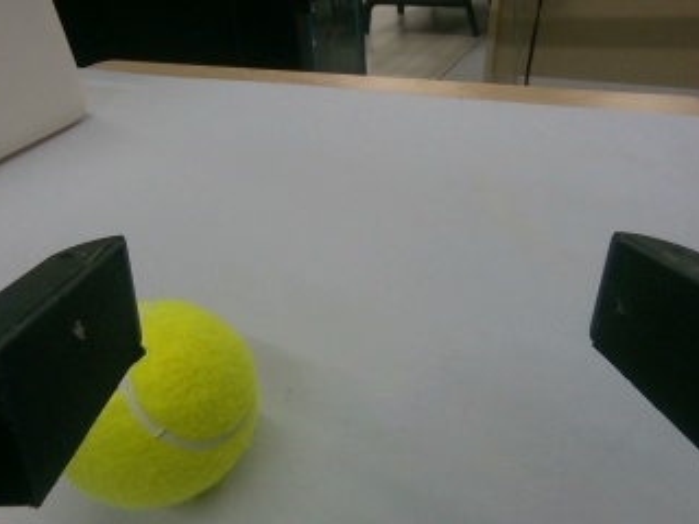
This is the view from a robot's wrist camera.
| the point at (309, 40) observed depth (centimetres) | 166.5 |
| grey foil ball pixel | Grey foil ball not visible. |
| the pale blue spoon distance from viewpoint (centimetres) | Pale blue spoon not visible. |
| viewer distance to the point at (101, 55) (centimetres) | 115.3 |
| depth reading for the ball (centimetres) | 12.9 |
